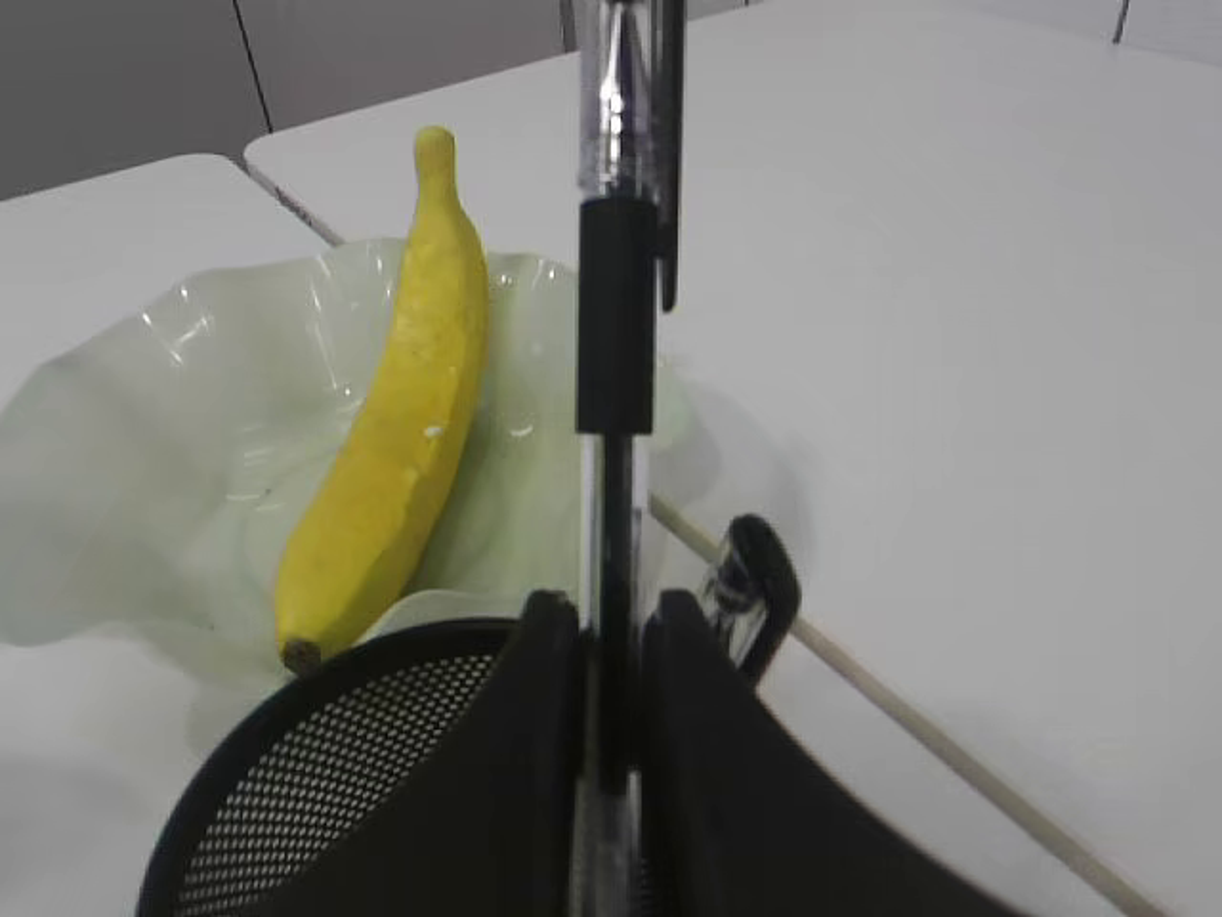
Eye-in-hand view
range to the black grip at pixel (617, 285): 10.1cm
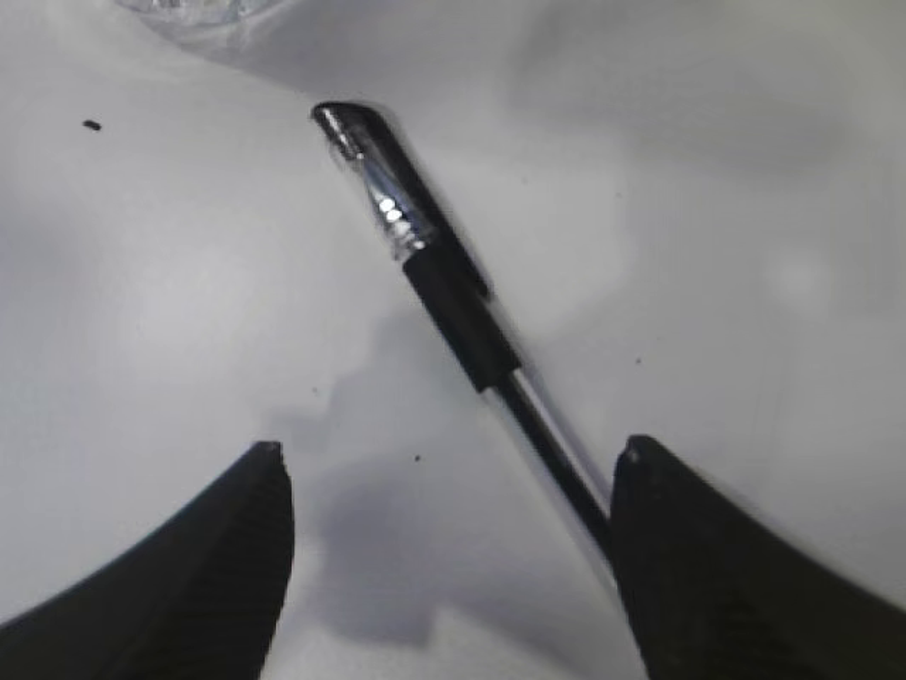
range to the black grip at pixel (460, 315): 13.8cm
